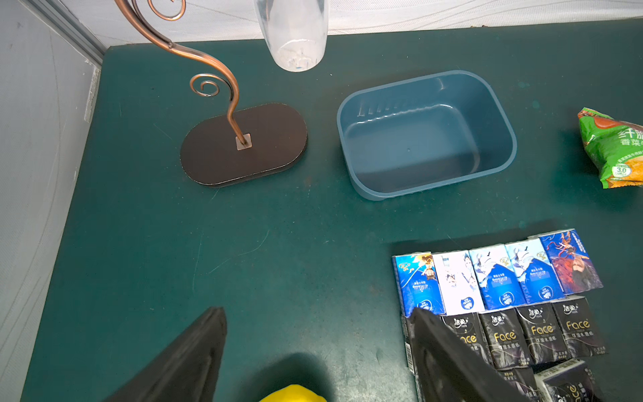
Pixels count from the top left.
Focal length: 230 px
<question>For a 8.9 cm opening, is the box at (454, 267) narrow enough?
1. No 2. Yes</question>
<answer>2. Yes</answer>
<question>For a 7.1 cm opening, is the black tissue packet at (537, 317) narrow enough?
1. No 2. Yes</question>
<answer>2. Yes</answer>
